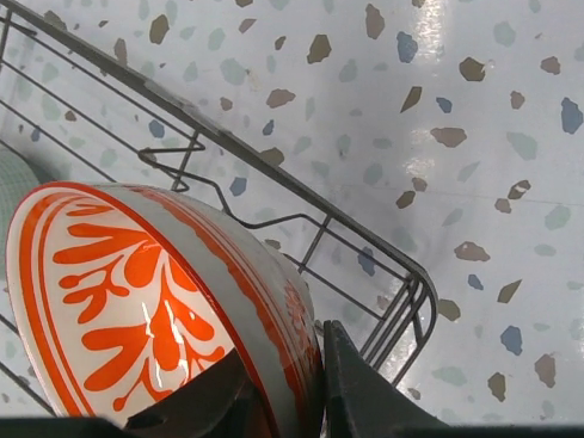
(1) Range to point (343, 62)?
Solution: 11.8 inches.
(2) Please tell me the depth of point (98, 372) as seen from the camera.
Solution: Roughly 6.7 inches from the viewpoint.
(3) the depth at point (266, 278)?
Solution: Looks like 4.3 inches.
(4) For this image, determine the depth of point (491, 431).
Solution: Its depth is about 1.2 inches.
